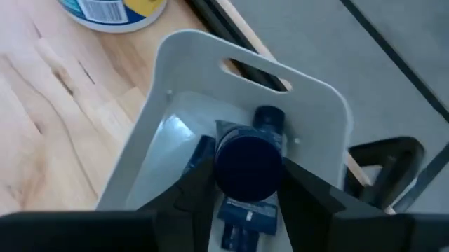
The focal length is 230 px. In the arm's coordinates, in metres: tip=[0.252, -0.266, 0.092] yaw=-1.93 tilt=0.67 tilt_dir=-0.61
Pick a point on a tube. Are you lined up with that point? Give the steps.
Tube: pixel (249, 167)
Where the gripper would land if it went straight down: (246, 165)
Error right in the picture: about -0.006 m
Error up in the picture: about -0.003 m
Picture right, in the arm's axes = (cos(yaw), sin(yaw)) = (cos(-1.93), sin(-1.93)) = (-0.352, -0.936)
Picture up, in the arm's axes = (-sin(yaw), cos(yaw)) = (0.936, -0.352)
Move = error right * picture right + error up * picture up = -0.006 * (-0.352, -0.936) + (-0.003) * (0.936, -0.352) = (-0.001, 0.007) m
Goal = tip + move = (0.252, -0.266) + (-0.001, 0.007) = (0.251, -0.259) m
Length of the move = sqrt((-0.001)^2 + 0.007^2) = 0.007 m
Lined up (within 0.02 m)? 0.007 < 0.02, so yes
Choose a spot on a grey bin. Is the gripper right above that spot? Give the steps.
Grey bin: pixel (210, 70)
Where the gripper would land if it went straight down: (246, 165)
Error right in the picture: about -0.012 m
Error up in the picture: about 0.082 m
Picture right, in the arm's axes = (cos(yaw), sin(yaw)) = (cos(-1.93), sin(-1.93)) = (-0.352, -0.936)
Picture up, in the arm's axes = (-sin(yaw), cos(yaw)) = (0.936, -0.352)
Move = error right * picture right + error up * picture up = -0.012 * (-0.352, -0.936) + 0.082 * (0.936, -0.352) = (0.081, -0.018) m
Goal = tip + move = (0.252, -0.266) + (0.081, -0.018) = (0.333, -0.284) m
Length of the move = sqrt(0.081^2 + (-0.018)^2) = 0.083 m
Lined up (within 0.02 m)? 0.083 >= 0.02, so no
